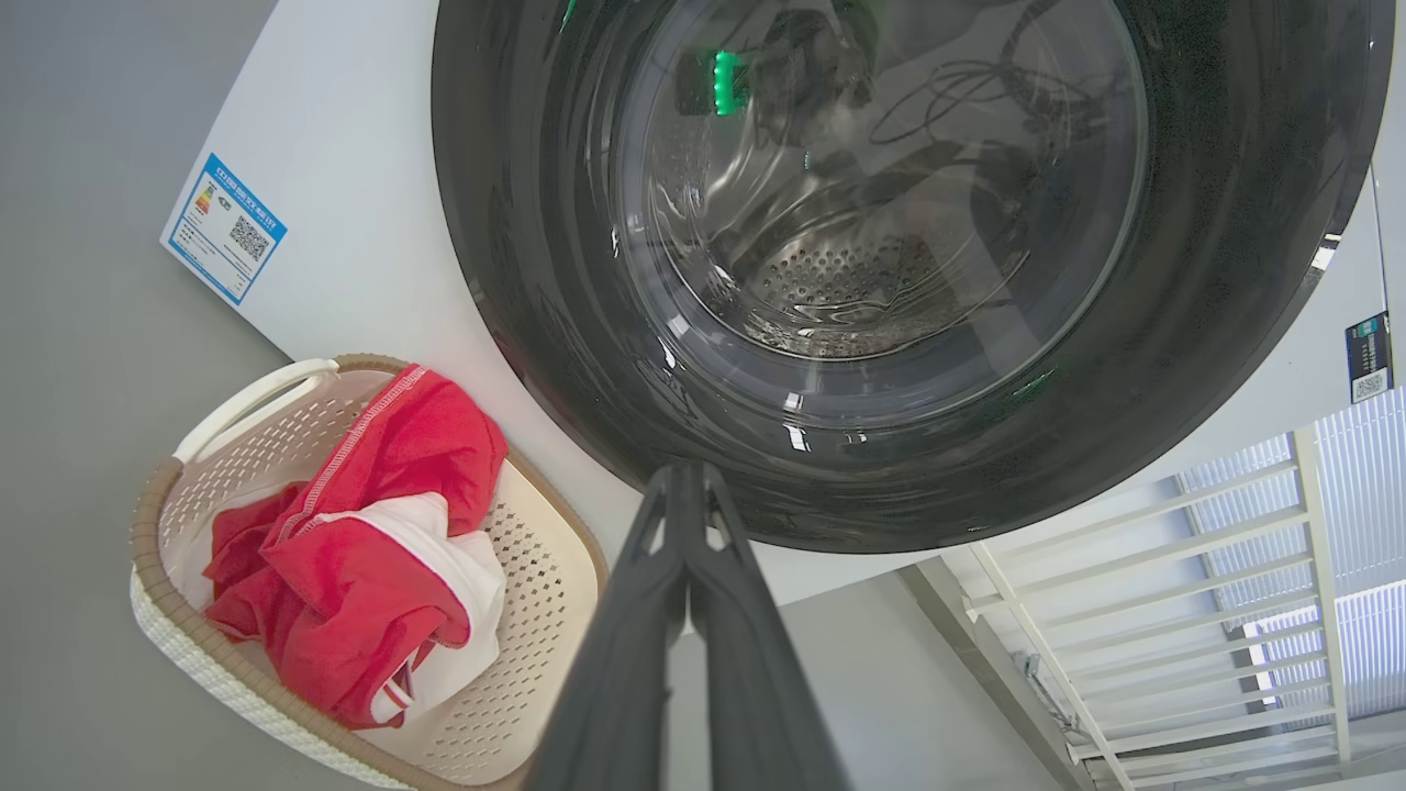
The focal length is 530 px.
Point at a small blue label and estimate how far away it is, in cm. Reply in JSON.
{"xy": [226, 234], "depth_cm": 35.5}
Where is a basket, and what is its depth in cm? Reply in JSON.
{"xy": [266, 437], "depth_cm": 31.1}
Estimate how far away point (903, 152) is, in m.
0.294
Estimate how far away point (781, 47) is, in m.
0.276
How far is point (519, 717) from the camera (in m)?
0.371
